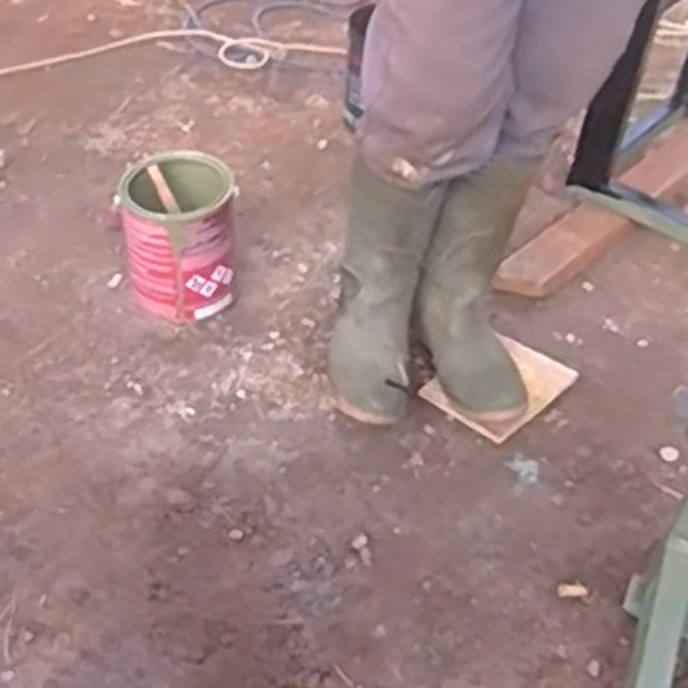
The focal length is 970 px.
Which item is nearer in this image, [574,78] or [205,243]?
[574,78]

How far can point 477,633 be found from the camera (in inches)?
43.45

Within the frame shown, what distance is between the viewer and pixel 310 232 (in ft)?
5.159

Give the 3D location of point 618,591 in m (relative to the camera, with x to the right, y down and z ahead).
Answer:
(0.288, 0.262, 1.155)

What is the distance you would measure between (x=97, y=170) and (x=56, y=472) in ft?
2.212

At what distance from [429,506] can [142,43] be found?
4.157ft

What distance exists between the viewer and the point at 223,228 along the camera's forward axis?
1.344 metres

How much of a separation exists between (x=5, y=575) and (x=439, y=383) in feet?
1.980

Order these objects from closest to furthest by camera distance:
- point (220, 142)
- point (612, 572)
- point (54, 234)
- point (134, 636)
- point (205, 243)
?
point (134, 636) < point (612, 572) < point (205, 243) < point (54, 234) < point (220, 142)

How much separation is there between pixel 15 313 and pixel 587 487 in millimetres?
805

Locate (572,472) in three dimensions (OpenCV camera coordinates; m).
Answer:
(0.273, 0.152, 1.286)

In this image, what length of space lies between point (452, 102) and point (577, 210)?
688 mm

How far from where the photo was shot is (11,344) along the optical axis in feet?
4.410

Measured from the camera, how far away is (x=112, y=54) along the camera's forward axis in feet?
6.490

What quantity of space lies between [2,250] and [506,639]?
912mm

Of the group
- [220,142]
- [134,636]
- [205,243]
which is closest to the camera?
[134,636]

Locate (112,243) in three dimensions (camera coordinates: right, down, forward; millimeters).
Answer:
(-372, -160, 1527)

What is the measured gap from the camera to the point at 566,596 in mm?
1141

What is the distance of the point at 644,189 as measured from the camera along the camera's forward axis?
1.667 m

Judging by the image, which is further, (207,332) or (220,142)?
(220,142)

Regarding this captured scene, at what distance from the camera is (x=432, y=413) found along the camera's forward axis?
1331mm

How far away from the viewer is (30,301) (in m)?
1.406

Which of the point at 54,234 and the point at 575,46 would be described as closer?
the point at 575,46
